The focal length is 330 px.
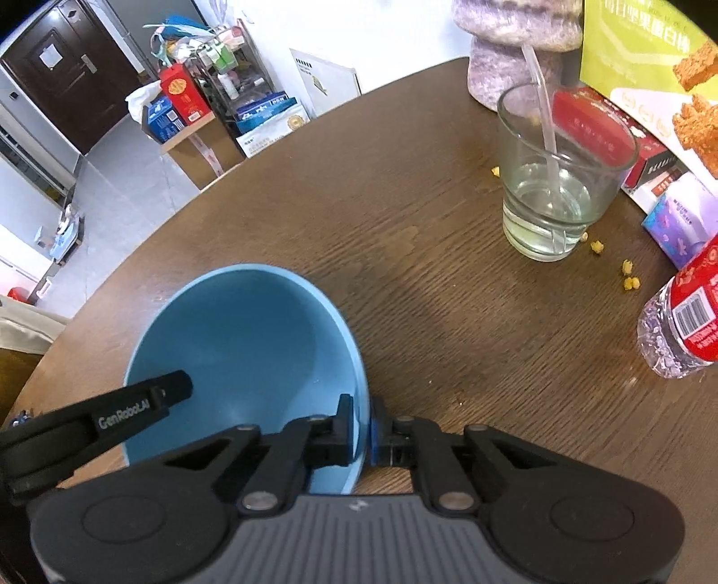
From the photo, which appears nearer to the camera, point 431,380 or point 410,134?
point 431,380

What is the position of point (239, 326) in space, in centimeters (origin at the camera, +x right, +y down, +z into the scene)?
(-6.9, 0.2, 18.2)

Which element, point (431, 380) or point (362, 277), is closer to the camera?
point (431, 380)

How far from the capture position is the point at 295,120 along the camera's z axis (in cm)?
115.1

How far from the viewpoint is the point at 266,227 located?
0.945 ft

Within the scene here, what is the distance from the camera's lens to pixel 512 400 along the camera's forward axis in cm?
19.0

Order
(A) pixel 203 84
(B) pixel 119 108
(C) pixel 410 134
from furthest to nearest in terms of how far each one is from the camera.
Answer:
(B) pixel 119 108 → (A) pixel 203 84 → (C) pixel 410 134

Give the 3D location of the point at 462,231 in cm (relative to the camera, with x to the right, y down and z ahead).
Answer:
(7.7, -7.0, 24.1)

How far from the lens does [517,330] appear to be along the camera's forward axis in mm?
205

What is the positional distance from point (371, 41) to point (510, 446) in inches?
30.54

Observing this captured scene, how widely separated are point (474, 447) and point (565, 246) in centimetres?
18.7

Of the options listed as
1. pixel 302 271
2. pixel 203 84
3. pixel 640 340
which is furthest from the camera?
pixel 203 84

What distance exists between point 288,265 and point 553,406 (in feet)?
0.731

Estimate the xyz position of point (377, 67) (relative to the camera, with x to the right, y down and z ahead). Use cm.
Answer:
(3.5, -57.3, 58.9)

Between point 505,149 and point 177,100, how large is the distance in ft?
5.110

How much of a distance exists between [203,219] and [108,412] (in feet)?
0.879

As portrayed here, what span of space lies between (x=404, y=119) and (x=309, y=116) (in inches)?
44.90

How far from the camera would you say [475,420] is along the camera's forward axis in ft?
0.627

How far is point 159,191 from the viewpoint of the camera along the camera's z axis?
1700 mm

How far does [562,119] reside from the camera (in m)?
0.161

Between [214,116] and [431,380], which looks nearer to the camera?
[431,380]

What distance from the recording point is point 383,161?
28.9 centimetres

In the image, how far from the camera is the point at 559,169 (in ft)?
0.441
